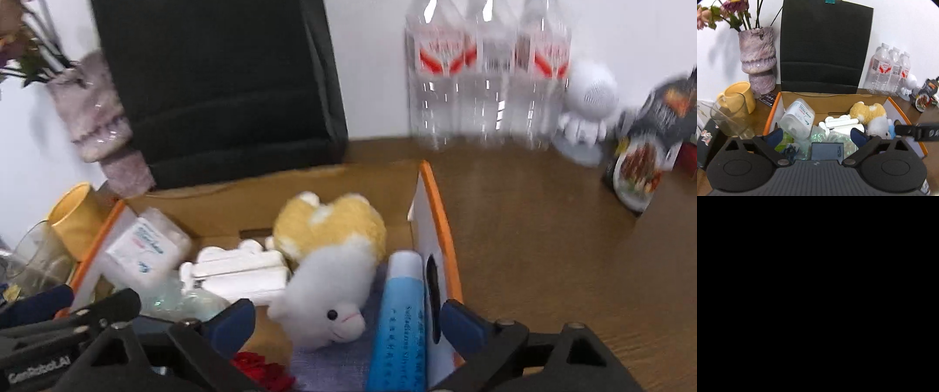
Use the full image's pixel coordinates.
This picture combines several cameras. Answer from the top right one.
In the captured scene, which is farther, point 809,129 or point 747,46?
point 747,46

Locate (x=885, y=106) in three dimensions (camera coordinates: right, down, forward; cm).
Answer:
(22.0, 1.3, 31.8)

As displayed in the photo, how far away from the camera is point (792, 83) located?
1.160ft

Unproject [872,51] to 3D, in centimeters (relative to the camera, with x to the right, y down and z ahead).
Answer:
(22.4, -21.0, 39.3)

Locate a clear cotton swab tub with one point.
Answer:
(798,119)

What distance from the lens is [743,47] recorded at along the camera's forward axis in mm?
263

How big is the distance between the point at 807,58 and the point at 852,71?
0.142 m

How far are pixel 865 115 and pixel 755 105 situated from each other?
1.091ft

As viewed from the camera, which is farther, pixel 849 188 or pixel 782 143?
pixel 782 143

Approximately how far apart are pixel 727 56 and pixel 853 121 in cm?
59.8

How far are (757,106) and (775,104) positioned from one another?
146 mm

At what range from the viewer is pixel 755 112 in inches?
12.37

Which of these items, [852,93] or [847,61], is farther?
[852,93]

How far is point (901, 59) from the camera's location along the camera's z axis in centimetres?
38.7

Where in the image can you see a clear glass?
(730, 116)

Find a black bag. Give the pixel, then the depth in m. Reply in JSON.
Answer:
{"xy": [825, 48], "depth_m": 0.292}

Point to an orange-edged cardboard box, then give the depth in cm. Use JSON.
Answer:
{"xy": [834, 99], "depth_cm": 30.4}

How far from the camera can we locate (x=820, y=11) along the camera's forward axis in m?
0.229

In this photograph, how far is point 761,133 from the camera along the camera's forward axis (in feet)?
0.838

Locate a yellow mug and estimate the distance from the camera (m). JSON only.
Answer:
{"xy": [741, 95], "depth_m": 0.202}

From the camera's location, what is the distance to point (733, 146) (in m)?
0.071

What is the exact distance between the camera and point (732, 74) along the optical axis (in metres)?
0.438

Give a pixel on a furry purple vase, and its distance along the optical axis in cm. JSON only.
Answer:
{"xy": [759, 60], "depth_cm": 30.1}
